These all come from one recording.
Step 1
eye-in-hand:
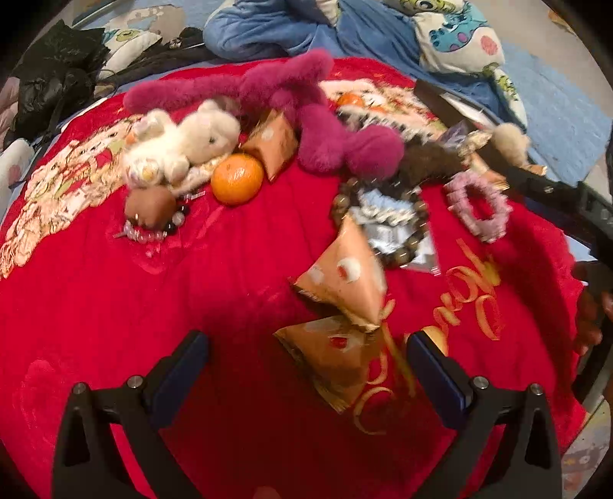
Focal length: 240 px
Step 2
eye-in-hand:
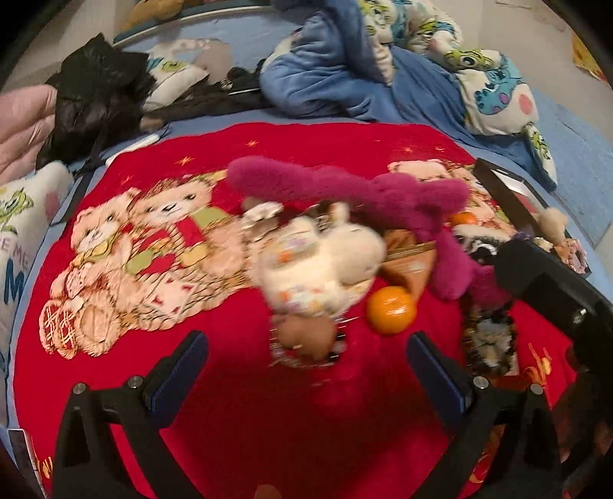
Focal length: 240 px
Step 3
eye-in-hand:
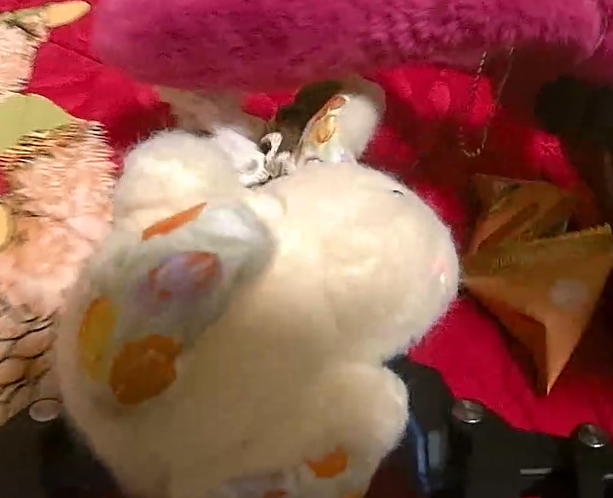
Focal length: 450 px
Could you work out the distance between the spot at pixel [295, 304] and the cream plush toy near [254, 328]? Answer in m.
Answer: 0.008 m.
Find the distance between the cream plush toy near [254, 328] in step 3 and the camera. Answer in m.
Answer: 0.071 m.
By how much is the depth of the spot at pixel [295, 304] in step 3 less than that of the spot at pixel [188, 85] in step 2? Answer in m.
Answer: 0.604 m.
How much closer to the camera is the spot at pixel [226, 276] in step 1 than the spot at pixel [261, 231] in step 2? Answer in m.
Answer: 0.105 m.
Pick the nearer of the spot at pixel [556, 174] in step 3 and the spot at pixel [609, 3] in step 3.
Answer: The spot at pixel [609, 3] in step 3.
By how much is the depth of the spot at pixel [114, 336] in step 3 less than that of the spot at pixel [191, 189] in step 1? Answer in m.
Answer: 0.099 m.
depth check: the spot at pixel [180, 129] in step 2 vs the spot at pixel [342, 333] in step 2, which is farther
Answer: The spot at pixel [180, 129] in step 2.
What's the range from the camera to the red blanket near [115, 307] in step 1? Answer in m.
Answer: 0.112 m.
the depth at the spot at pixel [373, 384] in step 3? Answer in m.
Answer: 0.075 m.
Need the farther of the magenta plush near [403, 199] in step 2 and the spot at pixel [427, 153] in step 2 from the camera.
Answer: The spot at pixel [427, 153] in step 2.
